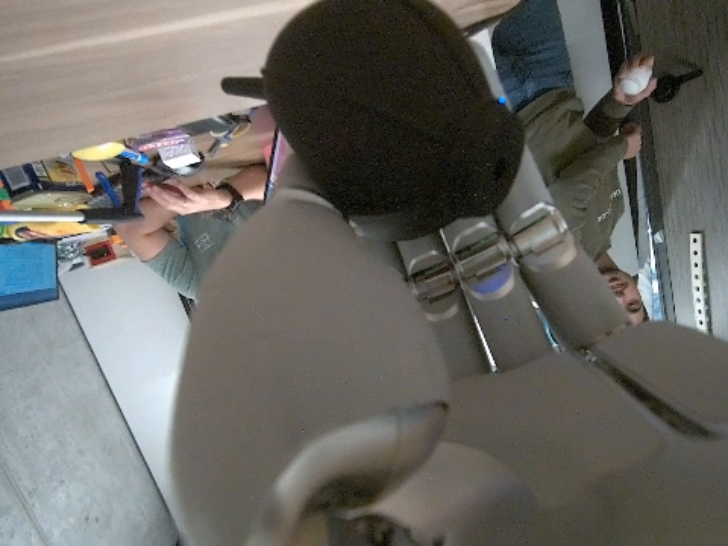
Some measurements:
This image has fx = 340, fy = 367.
depth reading for the point at (44, 466): 1442 mm.
the point at (716, 85) depth estimate: 1040 mm.
the point at (687, 56) camera distance: 1088 mm.
closer: the point at (106, 137) or the point at (144, 361): The point at (106, 137).
